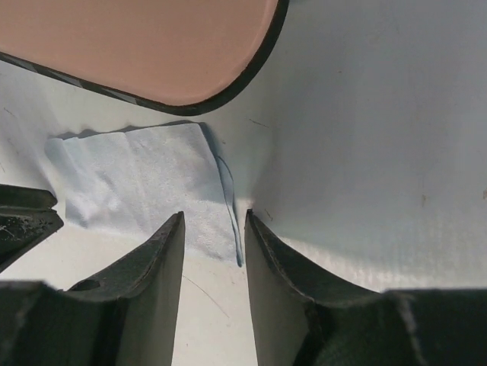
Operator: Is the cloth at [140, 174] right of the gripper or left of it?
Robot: Looks like left.
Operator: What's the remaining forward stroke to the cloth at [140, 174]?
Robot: That'd be 3.7cm.
